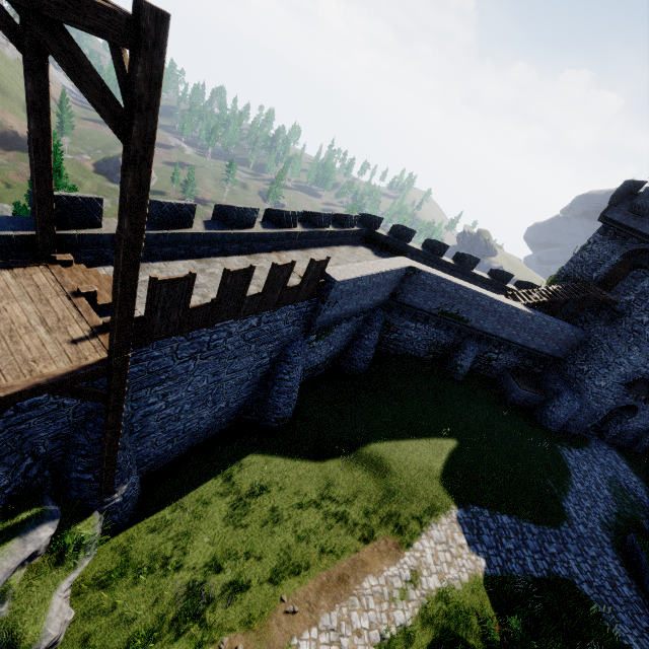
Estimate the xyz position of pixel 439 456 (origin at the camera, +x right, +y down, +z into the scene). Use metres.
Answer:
(6.41, 7.37, 18.06)

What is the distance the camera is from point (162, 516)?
1169 centimetres

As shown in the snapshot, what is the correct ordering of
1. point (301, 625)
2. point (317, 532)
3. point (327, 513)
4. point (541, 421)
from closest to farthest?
point (301, 625) → point (317, 532) → point (327, 513) → point (541, 421)

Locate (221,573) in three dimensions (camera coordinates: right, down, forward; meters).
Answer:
(-3.45, 8.35, 10.88)

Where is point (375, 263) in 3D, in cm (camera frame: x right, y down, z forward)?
(278, -334, 1764)

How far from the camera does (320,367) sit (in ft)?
72.2

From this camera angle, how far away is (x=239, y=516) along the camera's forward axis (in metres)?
12.9

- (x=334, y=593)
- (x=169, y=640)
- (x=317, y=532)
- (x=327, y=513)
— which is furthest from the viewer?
(x=327, y=513)

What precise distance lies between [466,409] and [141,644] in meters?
20.7

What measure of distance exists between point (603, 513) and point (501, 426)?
7.06 meters

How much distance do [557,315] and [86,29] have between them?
110 ft

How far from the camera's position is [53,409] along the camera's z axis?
8.00 metres

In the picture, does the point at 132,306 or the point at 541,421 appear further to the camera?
the point at 541,421

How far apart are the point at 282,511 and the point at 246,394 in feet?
17.7

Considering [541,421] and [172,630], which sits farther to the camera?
[541,421]

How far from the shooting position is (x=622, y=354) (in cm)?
2281

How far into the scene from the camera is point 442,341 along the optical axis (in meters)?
24.8

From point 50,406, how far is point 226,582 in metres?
7.89

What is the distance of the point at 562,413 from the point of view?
24.8 m

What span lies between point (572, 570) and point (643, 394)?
1572 cm

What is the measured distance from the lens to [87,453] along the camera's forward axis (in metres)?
9.27

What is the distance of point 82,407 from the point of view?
8.66m

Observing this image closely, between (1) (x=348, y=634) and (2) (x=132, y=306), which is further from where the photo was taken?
(1) (x=348, y=634)
